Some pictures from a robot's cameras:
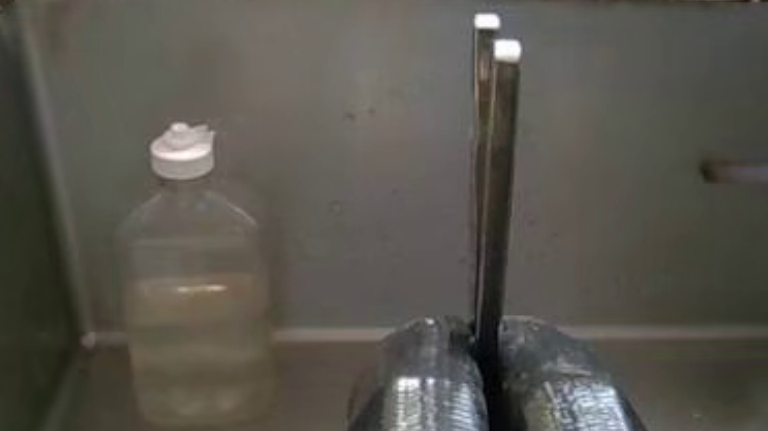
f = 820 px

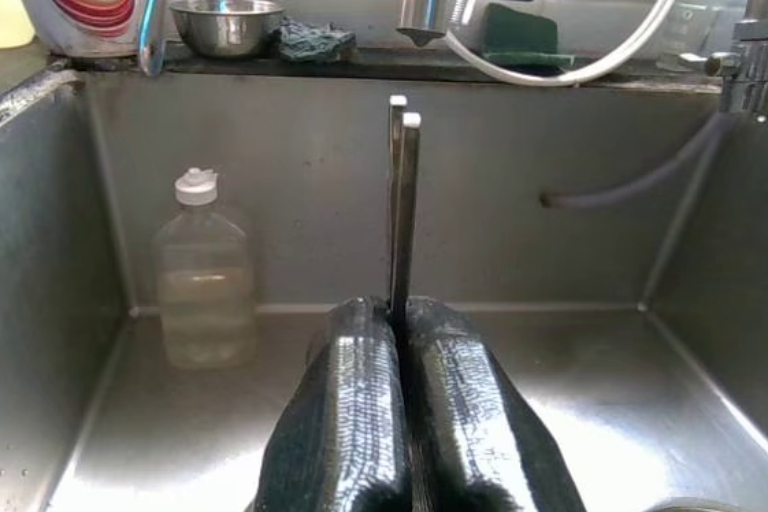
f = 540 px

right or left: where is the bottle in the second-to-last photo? Left.
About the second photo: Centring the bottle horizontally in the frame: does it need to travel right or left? Right.
